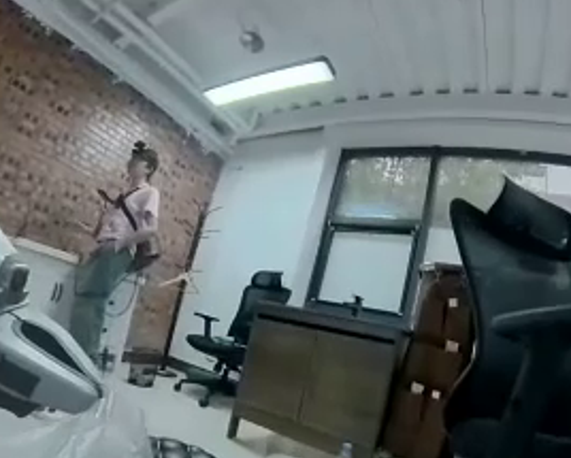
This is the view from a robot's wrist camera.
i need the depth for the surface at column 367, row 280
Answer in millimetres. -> The depth is 2750 mm.
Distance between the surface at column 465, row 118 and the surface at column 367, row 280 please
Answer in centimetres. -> 165.1 cm or so.
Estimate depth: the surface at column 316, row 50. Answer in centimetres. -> Close to 274.4 cm.
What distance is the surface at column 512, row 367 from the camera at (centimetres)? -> Estimated at 52.4 cm.
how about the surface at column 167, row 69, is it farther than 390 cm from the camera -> no
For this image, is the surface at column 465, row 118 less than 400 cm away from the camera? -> yes
